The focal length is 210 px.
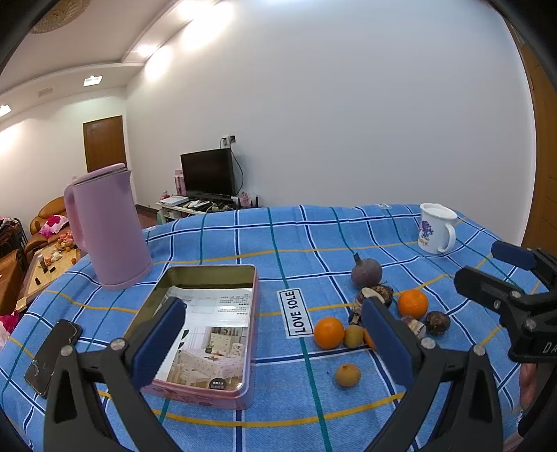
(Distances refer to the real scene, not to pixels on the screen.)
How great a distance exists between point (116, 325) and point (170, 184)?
111.74 inches

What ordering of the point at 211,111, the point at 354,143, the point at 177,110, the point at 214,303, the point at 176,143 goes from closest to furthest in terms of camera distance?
the point at 214,303
the point at 354,143
the point at 211,111
the point at 177,110
the point at 176,143

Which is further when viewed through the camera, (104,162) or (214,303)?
(104,162)

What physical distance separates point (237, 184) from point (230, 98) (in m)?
0.845

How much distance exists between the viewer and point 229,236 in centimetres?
44.9

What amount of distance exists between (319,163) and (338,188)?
230mm

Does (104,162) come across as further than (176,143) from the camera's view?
Yes

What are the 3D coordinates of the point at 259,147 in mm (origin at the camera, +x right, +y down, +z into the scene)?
(-108, -763, 1677)

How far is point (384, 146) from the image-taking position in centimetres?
113.6

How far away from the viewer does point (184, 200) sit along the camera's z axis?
84.65 inches

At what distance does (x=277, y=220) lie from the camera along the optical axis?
48.3cm

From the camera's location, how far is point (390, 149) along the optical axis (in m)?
1.117

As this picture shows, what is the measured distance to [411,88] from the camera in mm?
857

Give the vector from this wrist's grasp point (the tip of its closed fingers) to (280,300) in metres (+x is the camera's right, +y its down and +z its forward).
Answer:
(0.012, 0.059, 0.180)

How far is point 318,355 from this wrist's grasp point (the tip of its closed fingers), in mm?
142

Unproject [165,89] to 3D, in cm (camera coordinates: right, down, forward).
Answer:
(-144.5, -200.2, 208.0)

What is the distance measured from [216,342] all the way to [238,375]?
0.187ft

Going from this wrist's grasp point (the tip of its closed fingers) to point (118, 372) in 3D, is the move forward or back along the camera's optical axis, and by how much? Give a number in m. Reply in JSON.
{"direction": "back", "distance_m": 0.084}

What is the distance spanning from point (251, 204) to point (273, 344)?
1.611 m

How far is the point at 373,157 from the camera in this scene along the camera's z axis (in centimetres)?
120.7

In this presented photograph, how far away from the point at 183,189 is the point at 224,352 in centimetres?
245.1

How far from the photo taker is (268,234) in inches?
18.19

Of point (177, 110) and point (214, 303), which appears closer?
point (214, 303)

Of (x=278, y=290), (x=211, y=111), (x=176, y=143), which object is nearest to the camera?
(x=278, y=290)

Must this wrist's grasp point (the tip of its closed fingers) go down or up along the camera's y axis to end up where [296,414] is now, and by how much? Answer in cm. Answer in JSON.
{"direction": "down", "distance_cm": 13.3}

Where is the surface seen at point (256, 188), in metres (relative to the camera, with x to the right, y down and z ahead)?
(-0.139, -0.440, 1.853)

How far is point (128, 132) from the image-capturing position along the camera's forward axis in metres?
3.083
